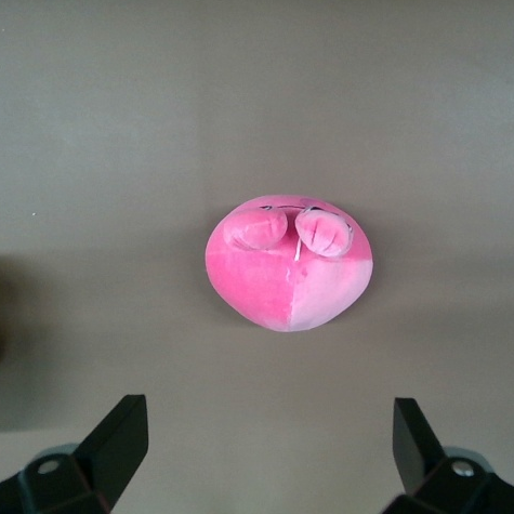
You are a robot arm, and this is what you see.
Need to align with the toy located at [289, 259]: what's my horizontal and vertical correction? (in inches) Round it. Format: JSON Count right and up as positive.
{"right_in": 0, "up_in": 1}
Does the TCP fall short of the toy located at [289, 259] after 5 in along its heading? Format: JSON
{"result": true}
